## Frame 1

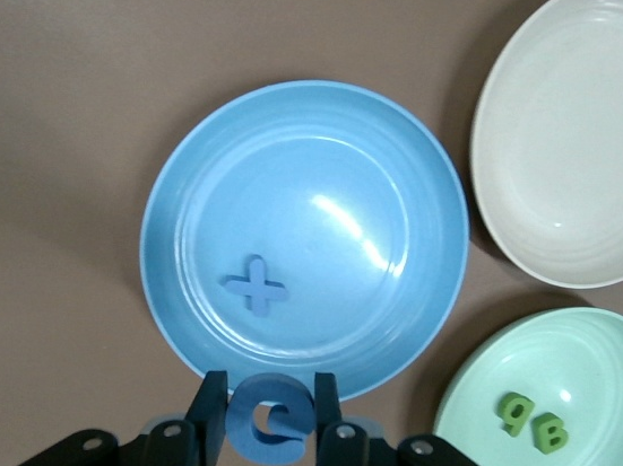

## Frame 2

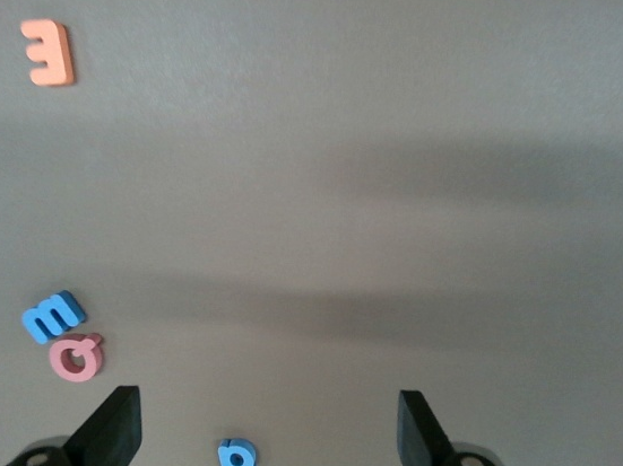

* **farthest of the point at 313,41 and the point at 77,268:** point at 77,268
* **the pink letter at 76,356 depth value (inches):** 10.9
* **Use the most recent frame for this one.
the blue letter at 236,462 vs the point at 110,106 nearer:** point at 110,106
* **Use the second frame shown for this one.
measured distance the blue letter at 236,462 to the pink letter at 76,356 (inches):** 5.1
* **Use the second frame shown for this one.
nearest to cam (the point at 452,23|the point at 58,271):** point at 452,23
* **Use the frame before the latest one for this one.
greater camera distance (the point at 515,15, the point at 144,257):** point at 515,15
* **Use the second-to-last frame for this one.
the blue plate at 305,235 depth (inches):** 10.8
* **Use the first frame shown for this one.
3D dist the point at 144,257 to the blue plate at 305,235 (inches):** 3.8
